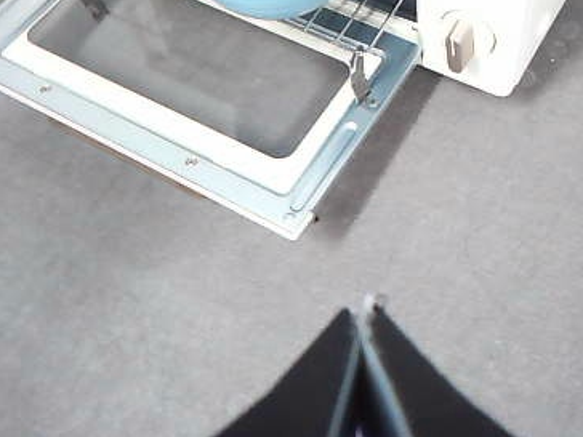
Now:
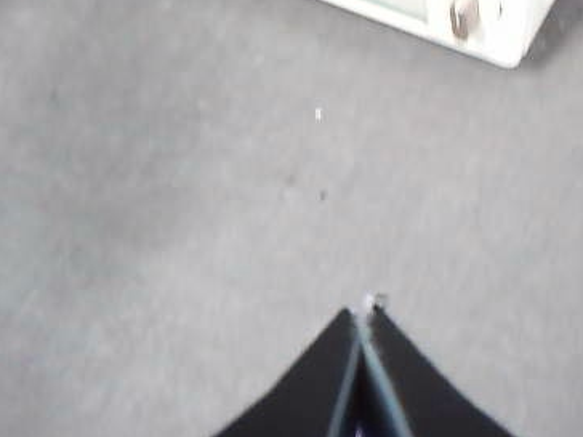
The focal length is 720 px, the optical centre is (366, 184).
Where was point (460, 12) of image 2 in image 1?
[456, 41]
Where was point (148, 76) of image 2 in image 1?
[147, 96]
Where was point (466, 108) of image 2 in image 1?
[459, 136]
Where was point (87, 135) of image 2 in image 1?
[85, 152]
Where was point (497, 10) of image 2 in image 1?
[491, 41]
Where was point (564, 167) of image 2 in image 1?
[552, 197]
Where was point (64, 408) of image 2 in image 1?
[53, 423]
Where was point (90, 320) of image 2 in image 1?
[82, 336]
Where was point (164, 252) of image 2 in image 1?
[157, 269]
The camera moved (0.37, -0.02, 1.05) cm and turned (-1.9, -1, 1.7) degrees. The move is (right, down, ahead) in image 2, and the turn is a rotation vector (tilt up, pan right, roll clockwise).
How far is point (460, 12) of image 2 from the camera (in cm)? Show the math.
Match in image 1: (456, 41)
Lens distortion: small
Without the rotation = (456, 41) rotated by (1.9, 1, -1.7) degrees = (465, 13)
Shift in x = 465 - 460 = 5 px, too small to triangulate
Depth by eye: about 41.7 cm
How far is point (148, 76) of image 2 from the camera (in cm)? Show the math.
Match in image 1: (147, 96)
Lens distortion: small
Without the rotation = (147, 96) rotated by (1.9, 1, -1.7) degrees = (157, 79)
Shift in x = 157 - 148 = 9 px, too small to triangulate
Depth by eye: about 52.7 cm
